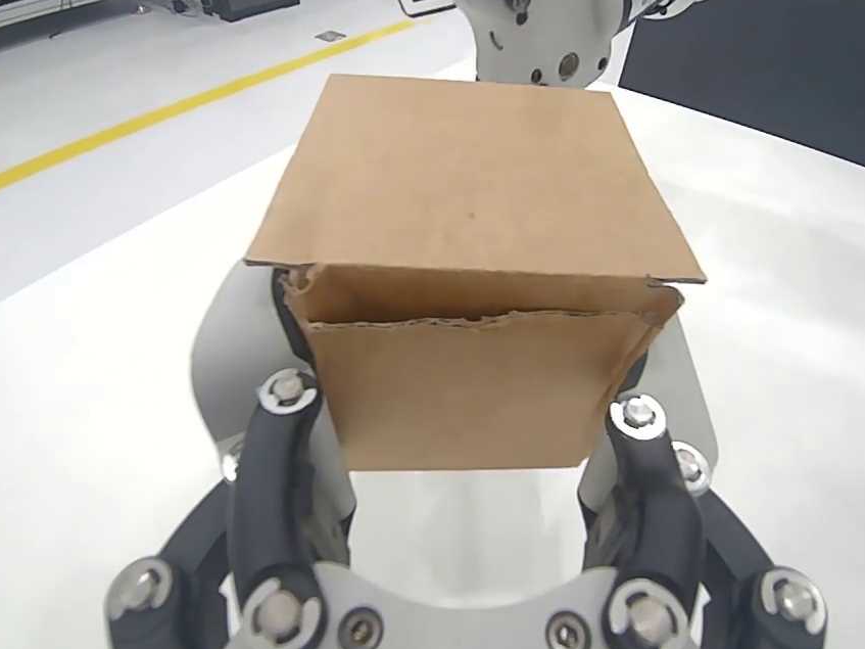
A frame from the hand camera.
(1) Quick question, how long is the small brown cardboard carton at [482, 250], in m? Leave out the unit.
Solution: 0.109
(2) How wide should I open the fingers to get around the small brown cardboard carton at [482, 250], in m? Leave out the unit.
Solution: 0.072
